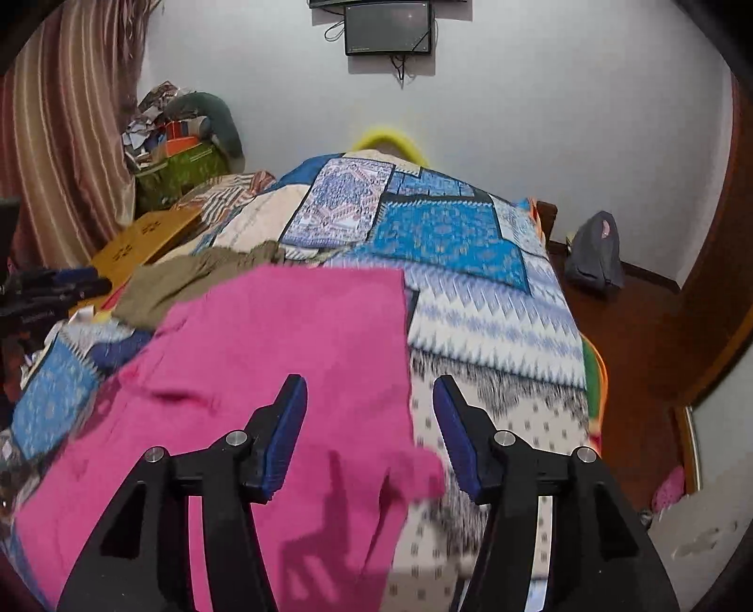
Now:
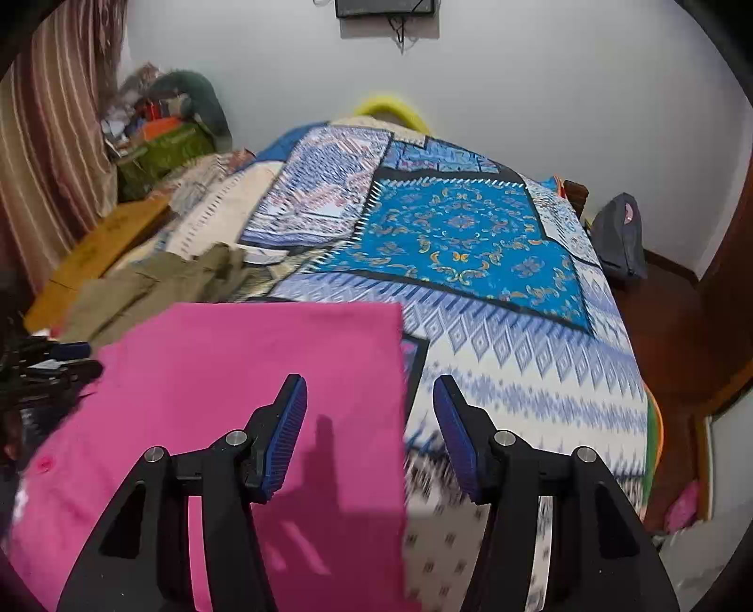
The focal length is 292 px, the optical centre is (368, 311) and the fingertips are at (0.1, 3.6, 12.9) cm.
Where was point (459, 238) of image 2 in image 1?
[440, 239]
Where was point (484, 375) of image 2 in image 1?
[453, 310]
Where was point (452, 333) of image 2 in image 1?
[434, 287]
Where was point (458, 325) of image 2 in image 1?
[437, 283]
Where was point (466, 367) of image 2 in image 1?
[442, 305]
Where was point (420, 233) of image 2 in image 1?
[415, 236]
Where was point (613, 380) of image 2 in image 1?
[547, 322]
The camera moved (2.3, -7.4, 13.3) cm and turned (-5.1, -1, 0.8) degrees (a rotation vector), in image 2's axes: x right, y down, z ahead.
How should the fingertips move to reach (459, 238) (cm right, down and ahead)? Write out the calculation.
Same point in image 1: (440, 239)
Lens distortion: small
Without the rotation = (440, 239) rotated by (5.1, 1, -0.8) degrees = (446, 209)
Parallax in y = 209 − 238 = -29 px
Pixels from centre = 209 − 311 = -102 px
Depth = (focal length × move down − pixels from centre × move ahead) ÷ parallax = (292 × (-7.4) − (-102) × 13.3) ÷ (-29) = (-2160.8 − (-1356.6)) ÷ (-29) = -804.2 ÷ (-29) = 27.7 cm
Right of the camera ≈ 9.2 cm
Down from the camera ≈ -7.4 cm
From the fingertips = (right, down, depth) − fingertips = (9.2, -7.4, 27.7) − (0.1, 3.6, 12.9) = (9.1, -11.0, 14.8) cm
Between the fingers? no
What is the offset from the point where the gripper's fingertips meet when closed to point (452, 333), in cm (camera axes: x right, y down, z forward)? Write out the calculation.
Same point in image 1: (434, 287)
Lens distortion: small
Without the rotation = (434, 287) rotated by (5.1, 1, -0.8) degrees = (440, 259)
Parallax in y = 259 − 333 = -74 px
Pixels from centre = 259 − 311 = -52 px
Depth = (focal length × move down − pixels from centre × move ahead) ÷ parallax = (292 × (-7.4) − (-52) × 13.3) ÷ (-74) = (-2160.8 − (-691.6)) ÷ (-74) = -1469.2 ÷ (-74) = 19.9 cm
Right of the camera ≈ 6.0 cm
Down from the camera ≈ 1.5 cm
From the fingertips = (right, down, depth) − fingertips = (6.0, 1.5, 19.9) − (0.1, 3.6, 12.9) = (5.9, -2.1, 7.0) cm
Between the fingers? no
